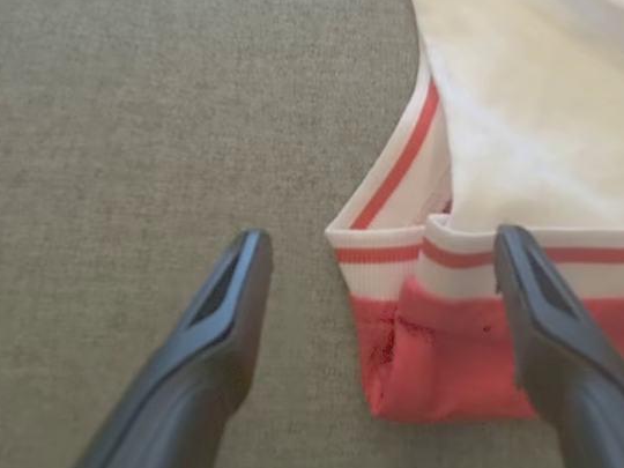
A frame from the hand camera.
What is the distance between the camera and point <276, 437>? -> 5.2 inches
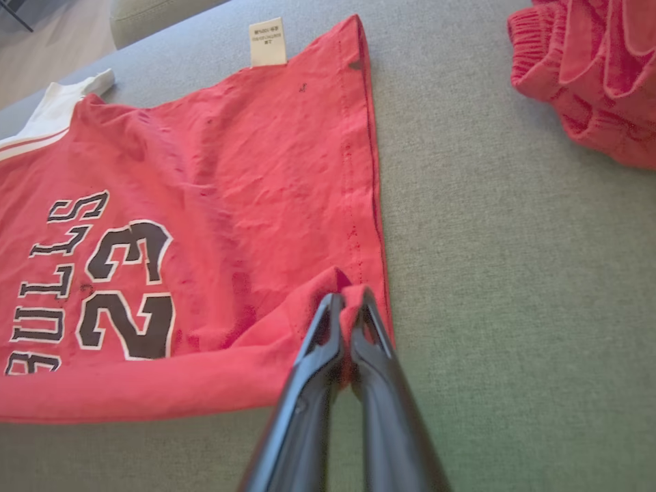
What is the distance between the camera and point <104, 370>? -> 6.9 inches
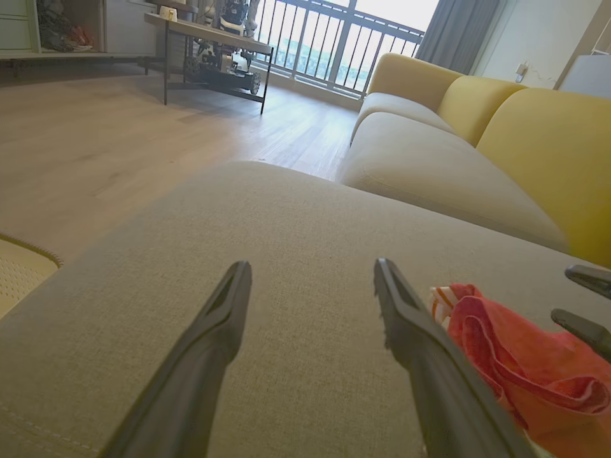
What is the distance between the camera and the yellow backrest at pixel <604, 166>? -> 29.9 inches
